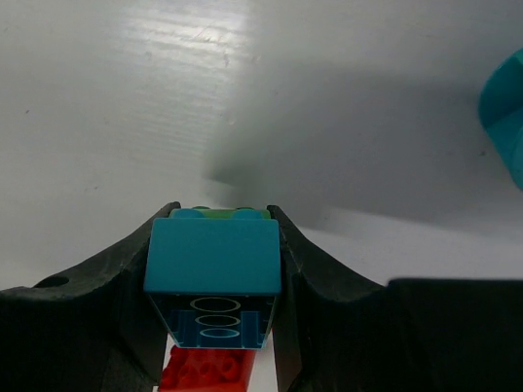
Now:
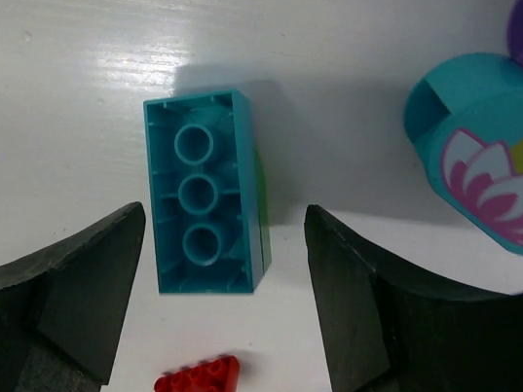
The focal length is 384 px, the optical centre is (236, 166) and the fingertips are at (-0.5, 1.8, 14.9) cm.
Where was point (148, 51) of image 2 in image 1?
[206, 3]
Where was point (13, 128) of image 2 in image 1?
[54, 78]
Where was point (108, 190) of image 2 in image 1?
[145, 150]
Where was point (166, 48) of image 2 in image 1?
[225, 2]
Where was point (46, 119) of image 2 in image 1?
[89, 70]
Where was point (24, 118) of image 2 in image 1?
[67, 68]
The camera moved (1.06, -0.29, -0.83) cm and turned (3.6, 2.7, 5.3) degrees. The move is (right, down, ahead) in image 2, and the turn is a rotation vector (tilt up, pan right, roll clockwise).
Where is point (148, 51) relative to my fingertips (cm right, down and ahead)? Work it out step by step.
Match in image 1: (206, 3)
Lens distortion: small
Without the rotation = (206, 3) rotated by (-3.6, -2.7, -5.3) degrees = (175, 34)
Disparity in x = 175 − 148 = 27 px
Pixels from centre = 175 − 236 = -61 px
Depth = (focal length × move right − pixels from centre × move ahead) ÷ disparity = (384 × 1.06 − (-61) × (-0.83)) ÷ 27 = (407.04 − 50.63) ÷ 27 = 356.41 ÷ 27 = 13.2 cm
Right of the camera = (x − centre x) × depth ÷ focal length = (148 − 236) × 13.2 ÷ 384 = -3.0 cm
Down from the camera = (y − centre y) × depth ÷ focal length = (51 − 166) × 13.2 ÷ 384 = -4.0 cm
From the fingertips = (right, down, depth) − fingertips = (-3.0, -4.0, 13.2) − (-0.5, 1.8, 14.9) = (-2.5, -5.8, -1.7) cm
Would closing now pinch that exact spot? no
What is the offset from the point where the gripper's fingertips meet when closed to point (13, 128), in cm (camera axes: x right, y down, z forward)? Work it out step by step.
Match in image 1: (54, 78)
Lens distortion: small, but the shift is too small to rely on once the turn is undone
Depth ≈ 16.1 cm
Right of the camera ≈ -9.5 cm
Down from the camera ≈ -1.6 cm
From the fingertips = (right, down, depth) − fingertips = (-9.5, -1.6, 16.1) − (-0.5, 1.8, 14.9) = (-9.0, -3.4, 1.2) cm
Would closing now pinch that exact spot? no
